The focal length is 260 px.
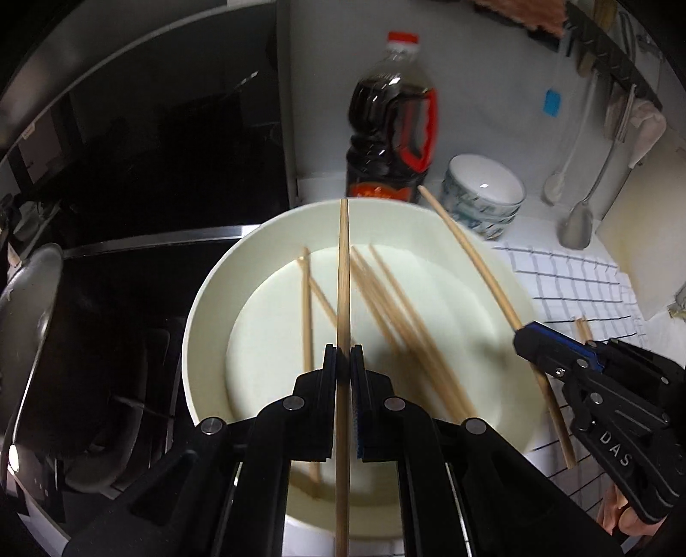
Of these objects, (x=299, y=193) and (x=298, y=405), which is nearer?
(x=298, y=405)

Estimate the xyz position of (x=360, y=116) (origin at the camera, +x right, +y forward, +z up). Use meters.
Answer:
(0.017, 0.224, 0.170)

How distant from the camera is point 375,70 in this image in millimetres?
195

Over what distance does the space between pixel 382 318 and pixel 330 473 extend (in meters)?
0.142

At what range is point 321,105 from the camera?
11.29 inches

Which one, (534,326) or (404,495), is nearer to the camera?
(404,495)

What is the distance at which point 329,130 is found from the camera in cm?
31.9

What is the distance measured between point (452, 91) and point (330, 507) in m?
0.466

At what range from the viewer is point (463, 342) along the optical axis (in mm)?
231

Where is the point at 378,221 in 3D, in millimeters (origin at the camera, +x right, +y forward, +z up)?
(38, 275, 70)

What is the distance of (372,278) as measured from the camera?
267mm

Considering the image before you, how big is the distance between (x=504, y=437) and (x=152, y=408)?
0.948ft

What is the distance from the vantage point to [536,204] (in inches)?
15.56

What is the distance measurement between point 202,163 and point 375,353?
28.4 centimetres

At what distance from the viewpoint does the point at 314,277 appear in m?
0.267

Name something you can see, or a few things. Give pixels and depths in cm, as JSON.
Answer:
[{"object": "cream bowl", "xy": [206, 300], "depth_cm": 18.7}]

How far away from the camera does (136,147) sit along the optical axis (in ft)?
0.714

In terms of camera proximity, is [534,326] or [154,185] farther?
[154,185]
